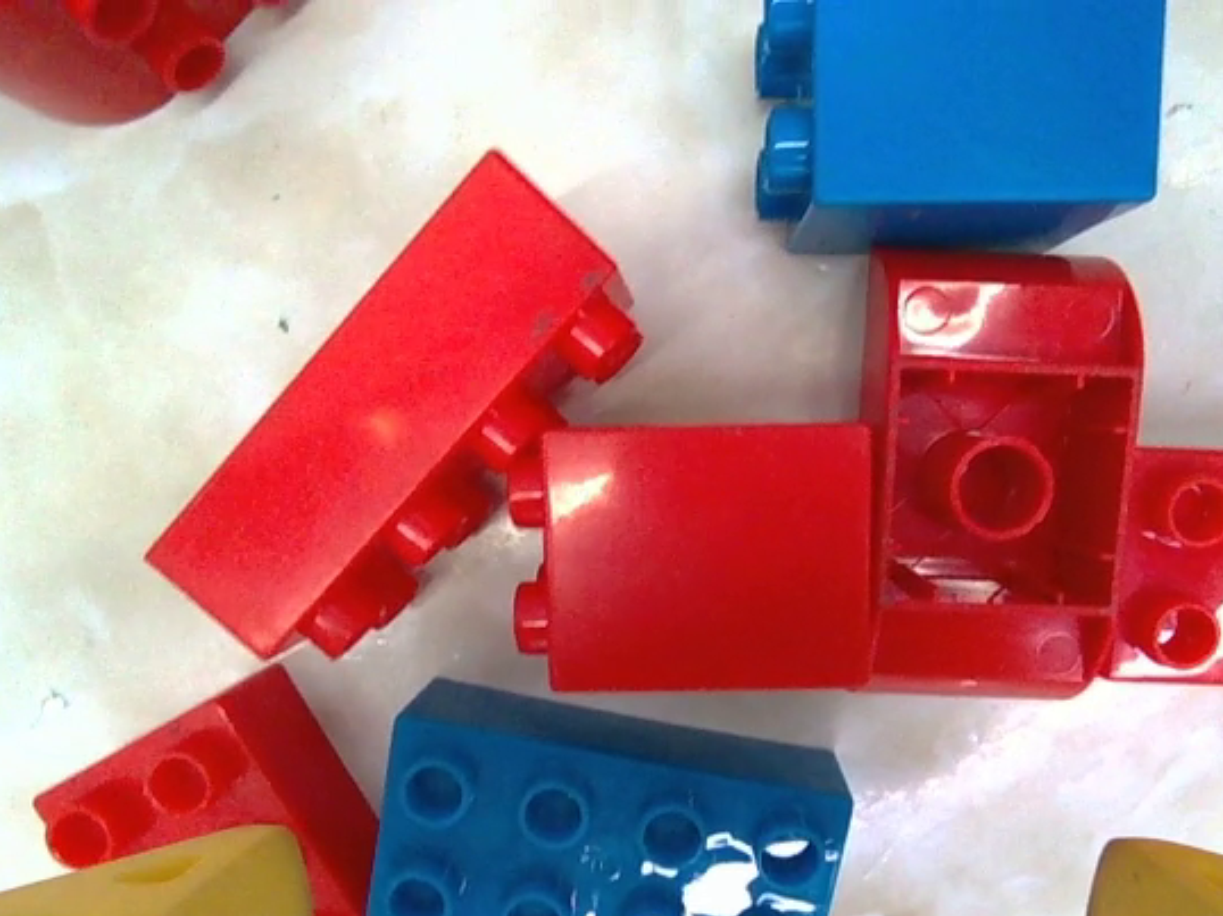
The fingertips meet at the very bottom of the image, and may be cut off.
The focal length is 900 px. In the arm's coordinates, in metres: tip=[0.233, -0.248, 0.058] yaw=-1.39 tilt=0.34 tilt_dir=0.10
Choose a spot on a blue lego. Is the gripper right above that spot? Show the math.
Blue lego: at (594, 839)
Where the gripper would land: (693, 790)
Offset right in the image ≈ -0.013 m
Offset up in the image ≈ -0.007 m
Image right, in the arm's axes = (cos(yaw), sin(yaw)) = (cos(-1.39), sin(-1.39)) = (0.180, -0.984)
Image up, in the arm's axes = (-sin(yaw), cos(yaw)) = (0.984, 0.180)
Move = offset right * image right + offset up * image up = -0.013 * (0.180, -0.984) + (-0.007) * (0.984, 0.180) = (-0.009, 0.012) m
New position = tip + move = (0.233, -0.248) + (-0.009, 0.012) = (0.224, -0.236) m
Length of the move = sqrt((-0.009)^2 + 0.012^2) = 0.015 m
Lined up (within 0.02 m)? 0.015 < 0.02, so yes
